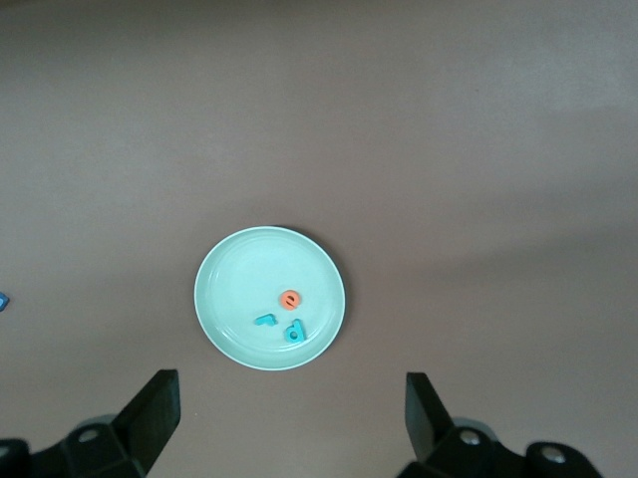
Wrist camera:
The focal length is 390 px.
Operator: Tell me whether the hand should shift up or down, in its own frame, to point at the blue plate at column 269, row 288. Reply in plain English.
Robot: It's down in the gripper's frame.
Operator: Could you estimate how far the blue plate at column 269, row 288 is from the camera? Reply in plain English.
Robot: 52.2 centimeters, roughly.
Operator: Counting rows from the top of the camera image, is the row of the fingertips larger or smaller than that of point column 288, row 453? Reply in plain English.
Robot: The row number is smaller for the fingertips.
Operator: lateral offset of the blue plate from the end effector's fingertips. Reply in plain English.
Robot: 5.6 centimeters to the left, more or less.
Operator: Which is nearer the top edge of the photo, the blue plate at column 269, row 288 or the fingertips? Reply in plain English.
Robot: The blue plate at column 269, row 288 is closer to the top edge than the fingertips.
